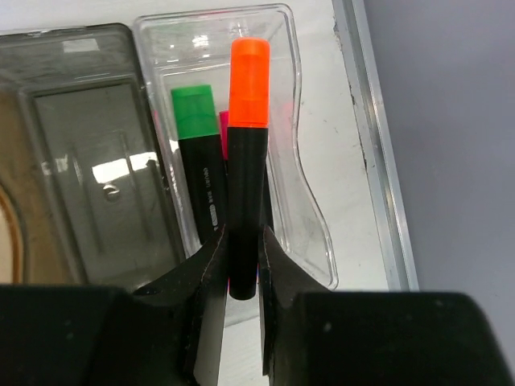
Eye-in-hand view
Give an estimate of the overall length of the orange-capped highlighter located at (x=249, y=121).
Answer: Roughly 10.3 centimetres.
depth from camera for the orange-capped highlighter located at (x=249, y=121)
Answer: Roughly 11.6 centimetres.
what is distance between the green-capped highlighter located at (x=195, y=153) and the smoky grey bin located at (x=88, y=161)
Answer: Roughly 7.4 centimetres.
open gripper how much for the orange-capped highlighter located at (x=249, y=121)?
Answer: Roughly 1.4 centimetres.
